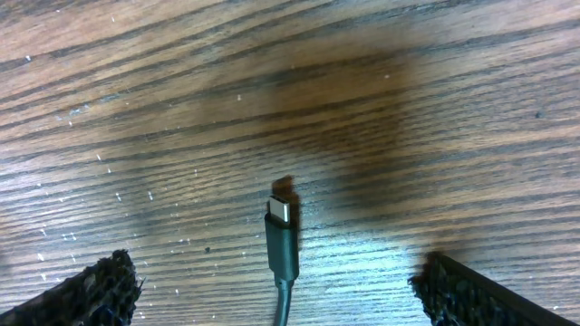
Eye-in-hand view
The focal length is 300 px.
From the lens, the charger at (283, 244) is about 96 mm away.
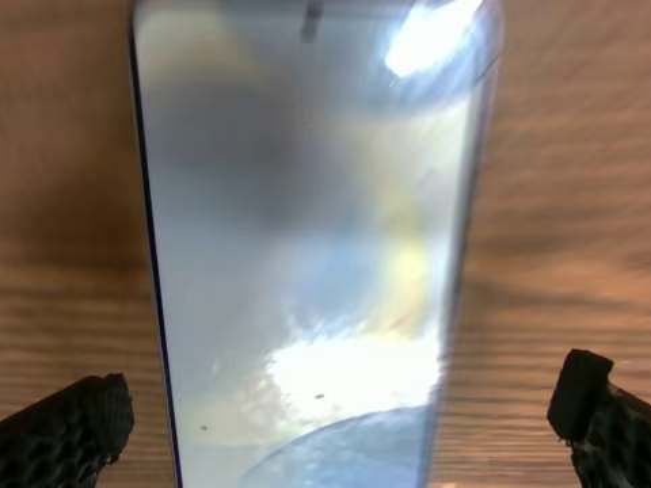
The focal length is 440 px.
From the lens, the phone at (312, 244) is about 106 mm away.
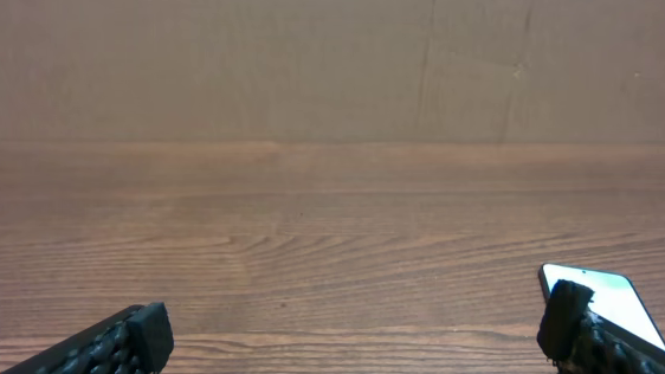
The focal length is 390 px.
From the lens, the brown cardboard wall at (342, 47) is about 560 mm away.
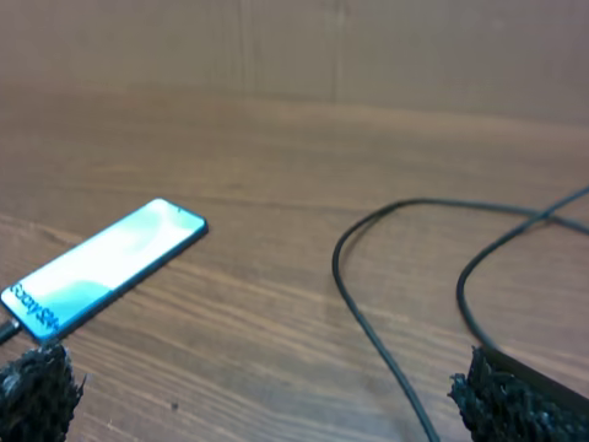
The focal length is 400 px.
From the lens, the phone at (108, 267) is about 311 mm away.
